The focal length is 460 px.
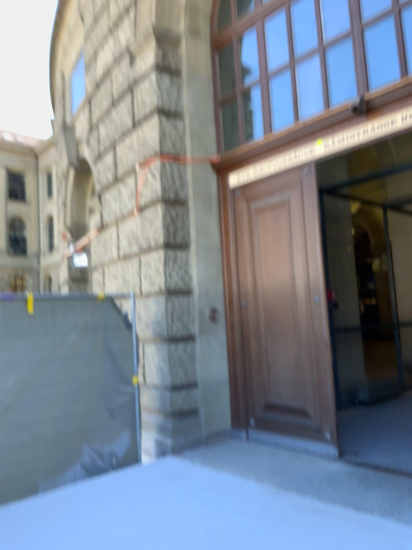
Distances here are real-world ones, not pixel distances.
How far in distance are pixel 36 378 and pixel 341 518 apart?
2874 millimetres

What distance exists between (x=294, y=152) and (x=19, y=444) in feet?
12.6

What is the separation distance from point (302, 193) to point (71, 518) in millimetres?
3447

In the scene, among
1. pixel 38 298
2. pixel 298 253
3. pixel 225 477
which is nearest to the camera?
pixel 225 477

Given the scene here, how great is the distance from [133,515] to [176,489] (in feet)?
1.72

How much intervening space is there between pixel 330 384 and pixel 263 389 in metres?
0.79

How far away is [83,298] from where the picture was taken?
468cm

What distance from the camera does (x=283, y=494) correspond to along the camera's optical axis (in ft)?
11.5

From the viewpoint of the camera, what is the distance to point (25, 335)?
426 centimetres

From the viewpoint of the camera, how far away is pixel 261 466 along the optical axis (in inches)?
165

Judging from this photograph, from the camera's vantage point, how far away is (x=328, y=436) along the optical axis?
14.3 feet

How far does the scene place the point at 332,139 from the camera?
14.2 ft

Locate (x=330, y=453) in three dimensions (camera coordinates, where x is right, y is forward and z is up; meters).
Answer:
(1.15, 4.32, -1.67)

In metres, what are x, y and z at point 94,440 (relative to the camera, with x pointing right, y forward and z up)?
(-1.16, 4.78, -1.72)

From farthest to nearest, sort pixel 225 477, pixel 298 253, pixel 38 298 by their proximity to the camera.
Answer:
pixel 298 253
pixel 38 298
pixel 225 477

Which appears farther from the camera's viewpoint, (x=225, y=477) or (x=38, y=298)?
(x=38, y=298)

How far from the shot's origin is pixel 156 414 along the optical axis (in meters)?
4.99

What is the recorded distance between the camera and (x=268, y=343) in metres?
4.91

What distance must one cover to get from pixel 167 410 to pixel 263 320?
1.40 m

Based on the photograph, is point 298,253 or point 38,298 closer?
point 38,298

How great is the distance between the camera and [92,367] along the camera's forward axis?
15.6 ft

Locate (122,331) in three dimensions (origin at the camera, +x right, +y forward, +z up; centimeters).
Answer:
(-89, 491, -61)

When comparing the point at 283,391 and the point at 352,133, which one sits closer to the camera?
the point at 352,133
